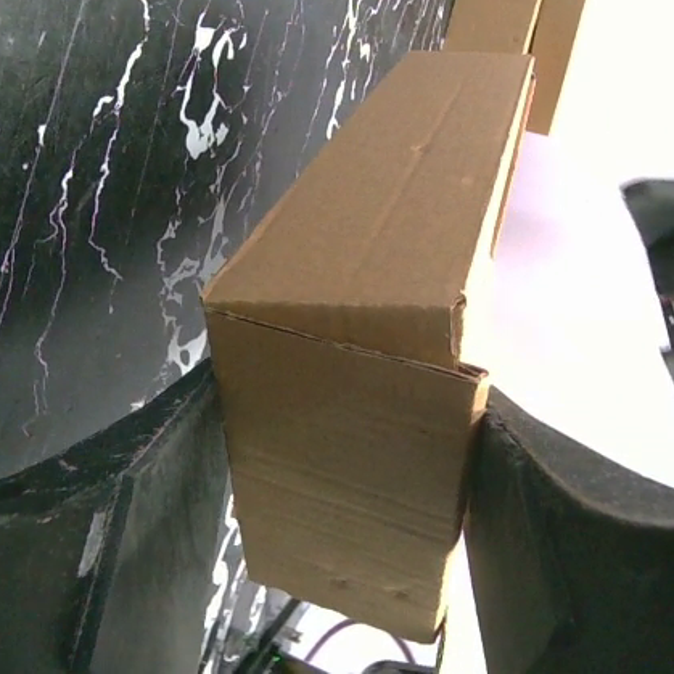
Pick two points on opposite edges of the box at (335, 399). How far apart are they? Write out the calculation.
Actual size ≈ 15.2 cm
Edge pixels: (306, 600), (384, 78)
Size in pixels = √((384 − 306)² + (600 − 78)²) = 528 px
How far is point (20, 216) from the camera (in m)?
0.138
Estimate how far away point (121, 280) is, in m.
0.181
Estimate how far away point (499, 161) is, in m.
0.149
